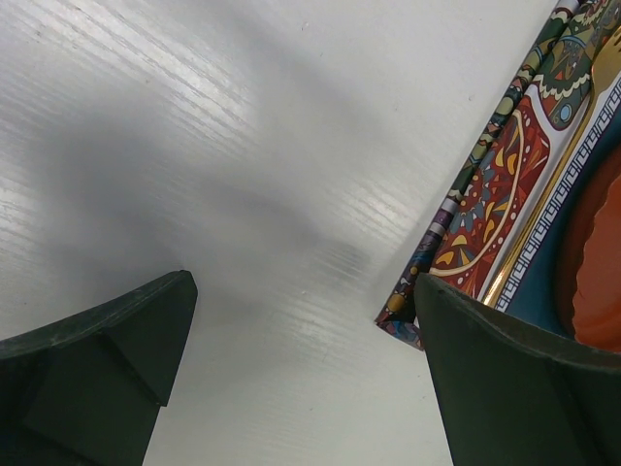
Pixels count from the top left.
The fingertips would come level with the gold fork after a forward move of 12.8 cm.
The gold fork lies to the gripper's right.
